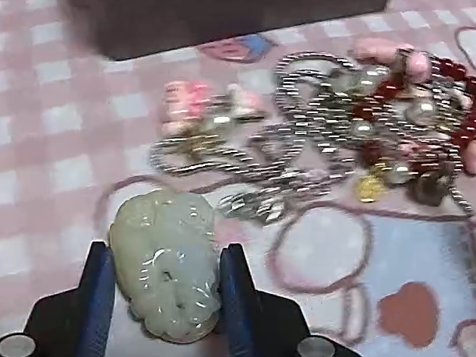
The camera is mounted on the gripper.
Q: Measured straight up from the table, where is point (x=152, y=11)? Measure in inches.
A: About 0.8 inches
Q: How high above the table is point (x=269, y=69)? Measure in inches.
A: About 0.0 inches
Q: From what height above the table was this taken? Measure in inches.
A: About 4.8 inches
